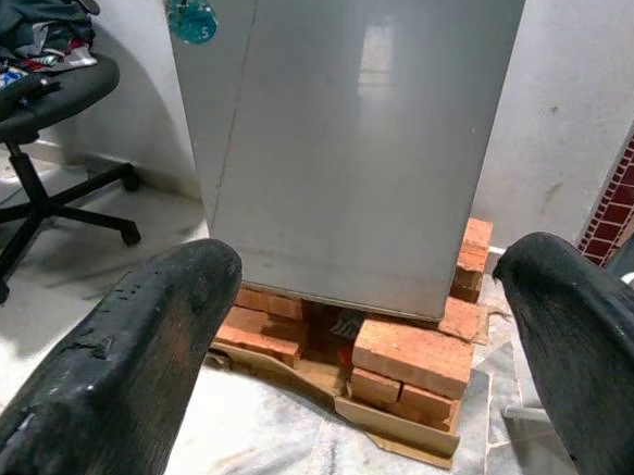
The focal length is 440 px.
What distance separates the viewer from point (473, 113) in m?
0.532

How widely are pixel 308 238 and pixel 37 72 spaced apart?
742 millimetres

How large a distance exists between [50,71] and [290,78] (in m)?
0.737

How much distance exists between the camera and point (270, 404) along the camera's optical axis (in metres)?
0.877

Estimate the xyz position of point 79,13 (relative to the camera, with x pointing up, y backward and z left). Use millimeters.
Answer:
(535, -1058, 566)

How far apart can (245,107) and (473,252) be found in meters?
0.578

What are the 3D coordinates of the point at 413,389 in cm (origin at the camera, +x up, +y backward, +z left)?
(-26.7, -77.2, -16.9)

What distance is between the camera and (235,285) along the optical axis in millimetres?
101

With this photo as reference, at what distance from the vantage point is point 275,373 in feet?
2.981

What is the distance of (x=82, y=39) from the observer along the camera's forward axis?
1.067 metres

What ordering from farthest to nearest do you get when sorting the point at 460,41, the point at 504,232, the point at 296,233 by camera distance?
the point at 504,232
the point at 296,233
the point at 460,41

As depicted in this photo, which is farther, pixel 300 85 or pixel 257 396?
pixel 257 396

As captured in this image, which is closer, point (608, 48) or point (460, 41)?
point (460, 41)

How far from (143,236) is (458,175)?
3.192 ft

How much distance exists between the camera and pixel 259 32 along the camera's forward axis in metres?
0.539

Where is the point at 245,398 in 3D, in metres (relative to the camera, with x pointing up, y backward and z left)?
(-0.322, -0.889, 0.144)

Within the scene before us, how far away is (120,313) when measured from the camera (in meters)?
0.065

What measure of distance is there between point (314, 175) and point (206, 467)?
1.823ft

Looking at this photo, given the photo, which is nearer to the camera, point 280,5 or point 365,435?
point 280,5

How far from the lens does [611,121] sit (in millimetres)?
833

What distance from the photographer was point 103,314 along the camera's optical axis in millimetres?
66

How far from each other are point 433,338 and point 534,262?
73.0 cm

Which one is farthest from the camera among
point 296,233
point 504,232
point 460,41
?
point 504,232
